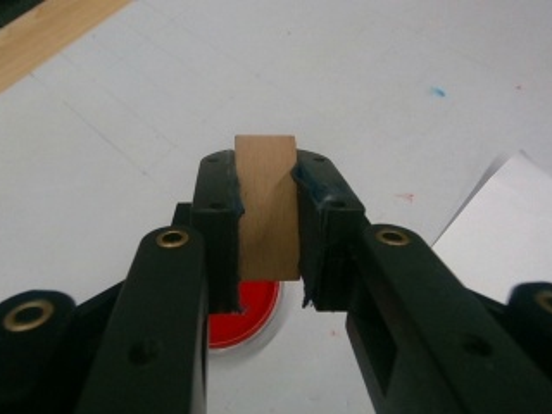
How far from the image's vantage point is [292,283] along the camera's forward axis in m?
0.229

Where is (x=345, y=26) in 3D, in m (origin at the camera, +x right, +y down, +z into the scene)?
(0.058, -0.153, 0.323)

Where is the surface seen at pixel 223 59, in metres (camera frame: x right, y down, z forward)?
(-0.044, -0.121, 0.305)

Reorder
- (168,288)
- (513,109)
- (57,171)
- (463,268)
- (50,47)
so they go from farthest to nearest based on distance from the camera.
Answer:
(50,47)
(513,109)
(57,171)
(463,268)
(168,288)

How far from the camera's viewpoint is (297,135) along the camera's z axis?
0.901ft

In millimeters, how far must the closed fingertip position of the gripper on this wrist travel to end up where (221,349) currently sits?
137

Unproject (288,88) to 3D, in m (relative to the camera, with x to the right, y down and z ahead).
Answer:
(0.009, -0.092, 0.293)

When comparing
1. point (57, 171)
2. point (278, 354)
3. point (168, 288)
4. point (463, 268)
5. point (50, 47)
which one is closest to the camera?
point (168, 288)

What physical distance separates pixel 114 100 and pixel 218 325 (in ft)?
0.642

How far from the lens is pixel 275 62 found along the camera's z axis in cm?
30.5

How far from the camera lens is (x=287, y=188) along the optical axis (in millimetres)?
97

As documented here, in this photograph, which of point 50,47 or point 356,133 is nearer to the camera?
point 356,133

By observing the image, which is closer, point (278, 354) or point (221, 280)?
point (221, 280)

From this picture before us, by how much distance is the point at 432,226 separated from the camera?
24.7cm

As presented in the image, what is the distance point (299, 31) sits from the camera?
0.320 m

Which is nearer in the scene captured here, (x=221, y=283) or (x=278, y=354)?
(x=221, y=283)

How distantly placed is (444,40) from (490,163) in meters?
0.117

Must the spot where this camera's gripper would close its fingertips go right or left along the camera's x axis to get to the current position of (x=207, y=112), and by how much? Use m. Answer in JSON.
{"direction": "left", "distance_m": 0.048}

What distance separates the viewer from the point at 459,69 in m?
0.303

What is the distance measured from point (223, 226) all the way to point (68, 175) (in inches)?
9.00

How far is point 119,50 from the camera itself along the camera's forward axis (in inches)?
12.16

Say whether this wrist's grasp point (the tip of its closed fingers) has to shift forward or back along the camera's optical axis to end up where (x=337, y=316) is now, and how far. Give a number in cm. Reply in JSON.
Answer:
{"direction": "forward", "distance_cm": 11.4}

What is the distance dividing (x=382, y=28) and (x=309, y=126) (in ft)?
0.393

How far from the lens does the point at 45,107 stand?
0.283 metres

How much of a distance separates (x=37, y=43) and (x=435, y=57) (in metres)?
0.352

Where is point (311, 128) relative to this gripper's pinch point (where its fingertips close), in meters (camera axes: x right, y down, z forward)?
(0.030, -0.053, 0.170)

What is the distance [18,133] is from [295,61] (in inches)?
8.89
